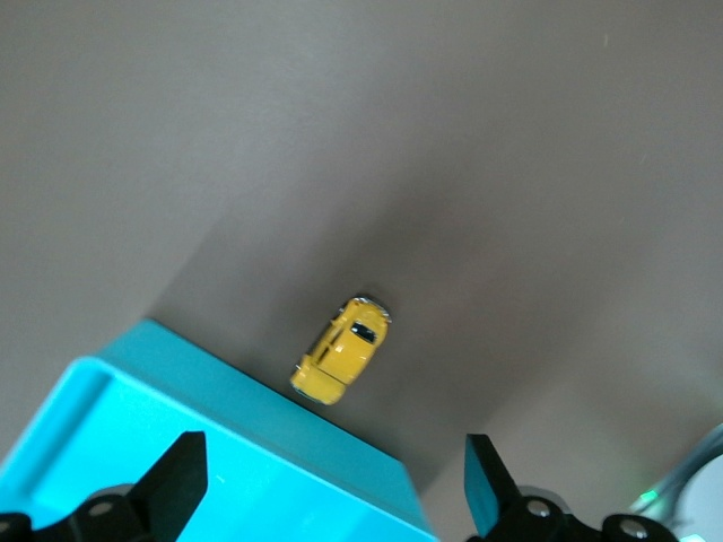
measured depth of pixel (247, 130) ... 34.7cm
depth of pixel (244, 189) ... 35.9cm
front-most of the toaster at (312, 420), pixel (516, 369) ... no toaster in this image
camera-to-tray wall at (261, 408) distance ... 36.8cm
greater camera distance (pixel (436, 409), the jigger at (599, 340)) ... not found
